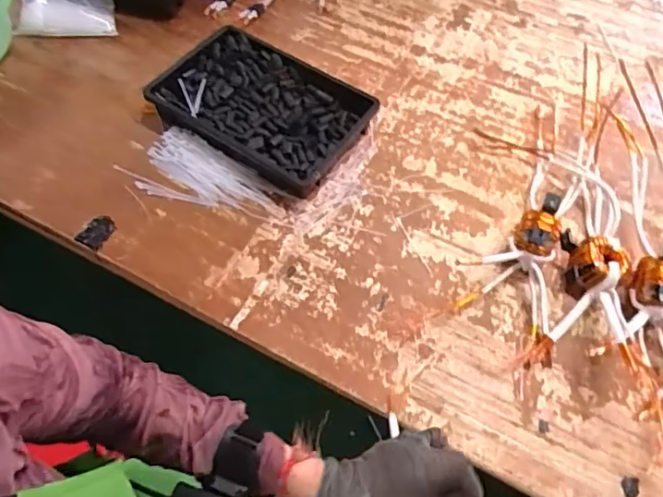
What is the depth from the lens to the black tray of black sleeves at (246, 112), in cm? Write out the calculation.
Edge pixels: (178, 60), (345, 155)
Real size parallel to the image plane ≈ 36.0 cm
Size in pixels = sqrt((345 - 178)^2 + (155 - 60)^2) = 192 px
Focal length ≈ 560 px
Distance = focal length * real size / size in pixels = 560 * 36.0 / 192 = 105.0 cm
